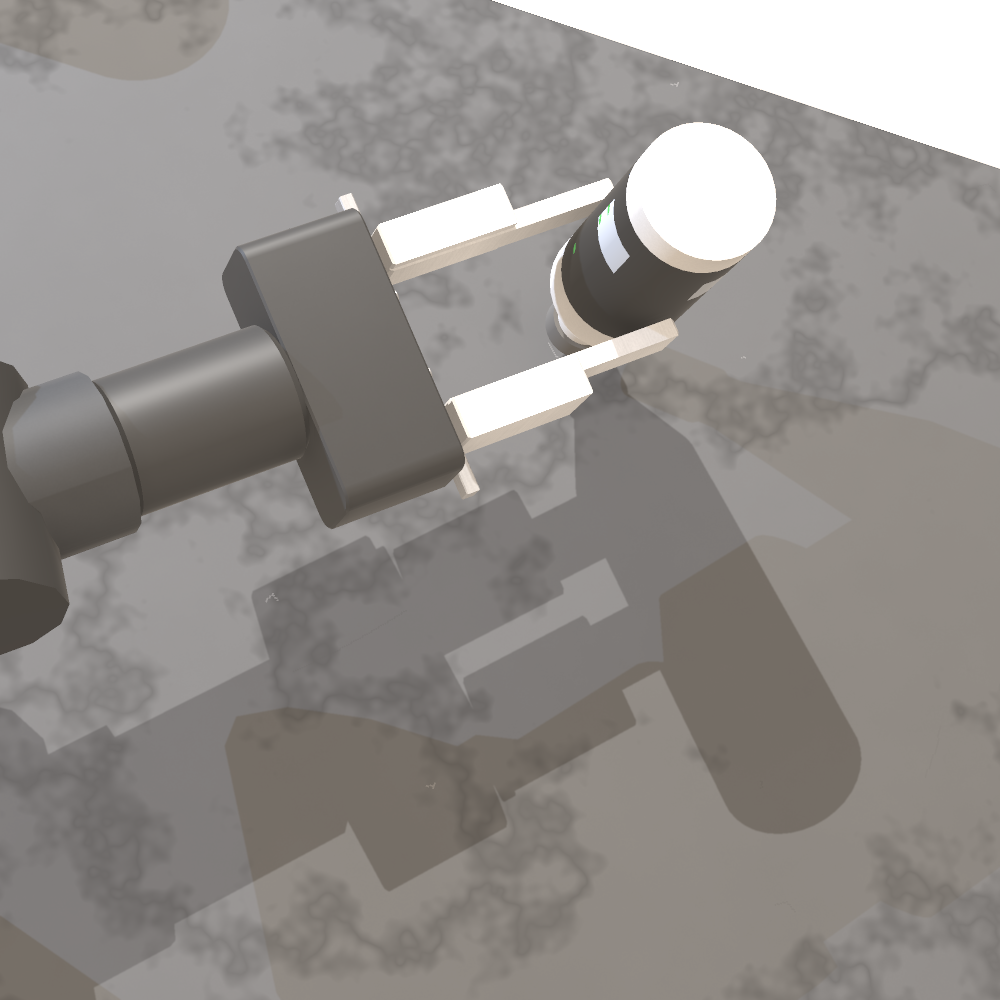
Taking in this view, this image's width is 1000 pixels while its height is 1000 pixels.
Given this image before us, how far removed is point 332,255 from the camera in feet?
3.376

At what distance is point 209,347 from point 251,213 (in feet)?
0.646

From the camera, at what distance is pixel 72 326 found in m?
1.163

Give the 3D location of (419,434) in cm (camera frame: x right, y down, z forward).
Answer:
(-3.1, -2.6, 102.1)

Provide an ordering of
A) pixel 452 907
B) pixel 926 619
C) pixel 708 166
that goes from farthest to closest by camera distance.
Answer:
pixel 926 619, pixel 452 907, pixel 708 166

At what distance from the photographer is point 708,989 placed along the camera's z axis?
42.26 inches

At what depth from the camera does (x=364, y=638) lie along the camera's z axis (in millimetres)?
1119

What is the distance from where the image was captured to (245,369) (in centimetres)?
100.4

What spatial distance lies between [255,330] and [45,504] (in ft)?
0.367

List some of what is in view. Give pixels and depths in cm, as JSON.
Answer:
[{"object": "bottle", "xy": [660, 236], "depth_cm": 99.8}]

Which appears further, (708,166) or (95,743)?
(95,743)

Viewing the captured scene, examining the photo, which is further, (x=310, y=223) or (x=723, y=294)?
(x=723, y=294)

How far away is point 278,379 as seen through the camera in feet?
3.298

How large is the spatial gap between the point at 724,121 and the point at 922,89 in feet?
3.603

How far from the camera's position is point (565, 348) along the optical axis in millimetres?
1159

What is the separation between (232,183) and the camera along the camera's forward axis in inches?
47.26

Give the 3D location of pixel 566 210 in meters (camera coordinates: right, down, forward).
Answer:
(0.027, -0.119, 1.074)

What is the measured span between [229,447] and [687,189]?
7.96 inches
